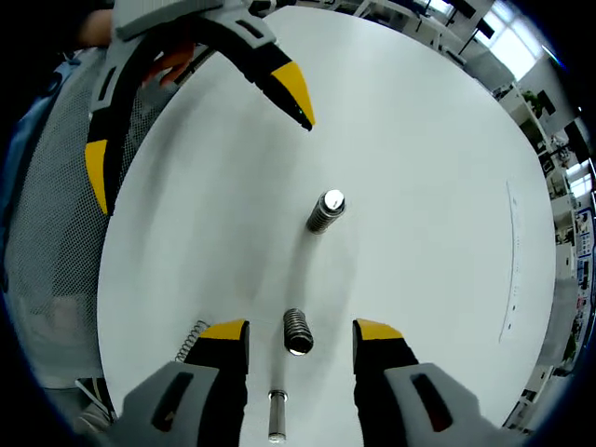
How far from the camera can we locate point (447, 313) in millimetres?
157

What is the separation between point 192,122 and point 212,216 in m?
0.120

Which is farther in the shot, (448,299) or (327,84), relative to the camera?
(327,84)

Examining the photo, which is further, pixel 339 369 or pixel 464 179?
pixel 464 179

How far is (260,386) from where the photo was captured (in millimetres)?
131

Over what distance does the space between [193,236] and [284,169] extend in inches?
3.93

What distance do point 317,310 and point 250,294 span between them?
55mm

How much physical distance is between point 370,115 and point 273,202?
15.5cm

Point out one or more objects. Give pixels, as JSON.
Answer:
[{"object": "bare metal pin", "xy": [277, 413]}, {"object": "loose spring", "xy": [194, 336]}]

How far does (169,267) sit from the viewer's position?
0.471 ft

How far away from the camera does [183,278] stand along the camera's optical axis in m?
0.144

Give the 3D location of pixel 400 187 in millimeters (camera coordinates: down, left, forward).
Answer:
(-43, -99, 176)

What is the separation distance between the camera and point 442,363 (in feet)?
0.476

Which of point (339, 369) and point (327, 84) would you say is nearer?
point (339, 369)

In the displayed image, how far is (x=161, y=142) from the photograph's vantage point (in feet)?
0.538

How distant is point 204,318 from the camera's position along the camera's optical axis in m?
0.139

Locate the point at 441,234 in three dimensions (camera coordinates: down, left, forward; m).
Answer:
(0.004, -0.150, 0.172)

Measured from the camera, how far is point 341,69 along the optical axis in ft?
0.675
